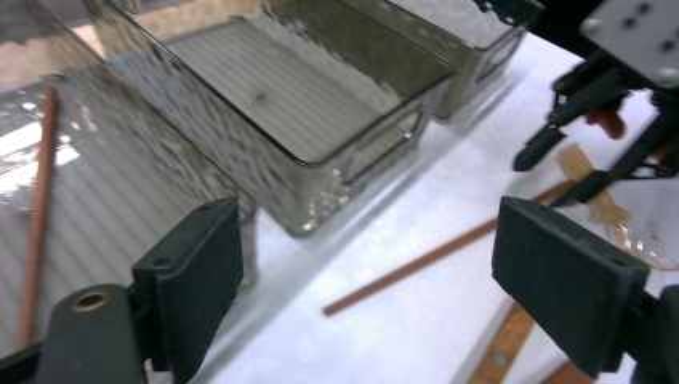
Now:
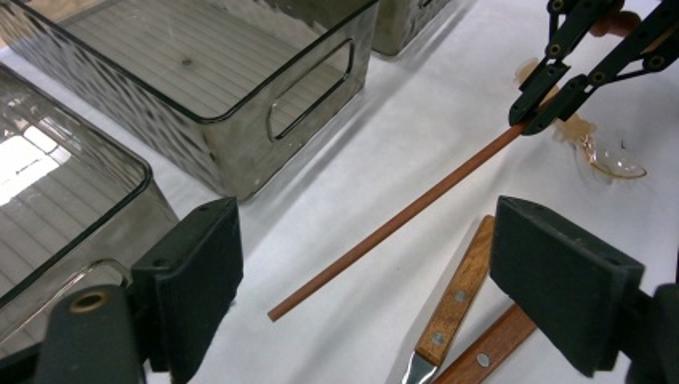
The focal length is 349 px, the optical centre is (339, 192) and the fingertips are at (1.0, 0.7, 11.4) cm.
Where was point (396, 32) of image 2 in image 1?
[453, 100]
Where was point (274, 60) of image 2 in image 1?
[338, 107]
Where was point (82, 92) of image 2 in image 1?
[169, 111]
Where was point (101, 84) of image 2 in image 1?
[198, 109]
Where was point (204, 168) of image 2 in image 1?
[279, 202]
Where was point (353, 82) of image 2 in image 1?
[412, 141]
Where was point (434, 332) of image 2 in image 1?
out of view
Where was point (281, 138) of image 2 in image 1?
[350, 184]
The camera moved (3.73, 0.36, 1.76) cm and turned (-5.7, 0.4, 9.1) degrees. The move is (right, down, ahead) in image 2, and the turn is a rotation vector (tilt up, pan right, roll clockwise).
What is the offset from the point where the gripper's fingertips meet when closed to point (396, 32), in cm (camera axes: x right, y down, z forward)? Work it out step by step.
Match in image 1: (453, 100)
Lens distortion: small
Without the rotation = (453, 100) rotated by (5.7, -0.4, -9.1) degrees = (435, 45)
Disparity in x = 435 - 396 = 39 px
Pixels from centre = 435 - 339 = 96 px
Depth = (focal length * move right - pixels from centre * move ahead) / disparity = (349 * 3.73 - 96 * 1.76) / 39 = (1301.77 - 168.96) / 39 = 1132.81 / 39 = 29.0 cm
Right of the camera = (x - centre x) * depth / focal length = (396 - 339) * 29.0 / 349 = 4.7 cm
Down from the camera = (y - centre y) * depth / focal length = (32 - 192) * 29.0 / 349 = -13.3 cm
Offset = (right, down, depth) - fingertips = (4.7, -13.3, 29.0) - (1.0, 0.7, 11.4) = (3.7, -14.0, 17.6) cm
Would closing now pinch that exact spot? no
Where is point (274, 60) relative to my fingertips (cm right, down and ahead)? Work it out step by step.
Match in image 1: (338, 107)
Lens distortion: small
Without the rotation = (338, 107) rotated by (5.7, -0.4, -9.1) degrees = (319, 71)
Disparity in x = 319 - 274 = 45 px
Pixels from centre = 319 - 339 = -20 px
Depth = (focal length * move right - pixels from centre * move ahead) / disparity = (349 * 3.73 - (-20) * 1.76) / 45 = (1301.77 - (-35.2)) / 45 = 1336.97 / 45 = 29.7 cm
Right of the camera = (x - centre x) * depth / focal length = (274 - 339) * 29.7 / 349 = -5.5 cm
Down from the camera = (y - centre y) * depth / focal length = (60 - 192) * 29.7 / 349 = -11.2 cm
Offset = (right, down, depth) - fingertips = (-5.5, -11.2, 29.7) - (1.0, 0.7, 11.4) = (-6.5, -11.9, 18.3) cm
Would closing now pinch that exact spot? no
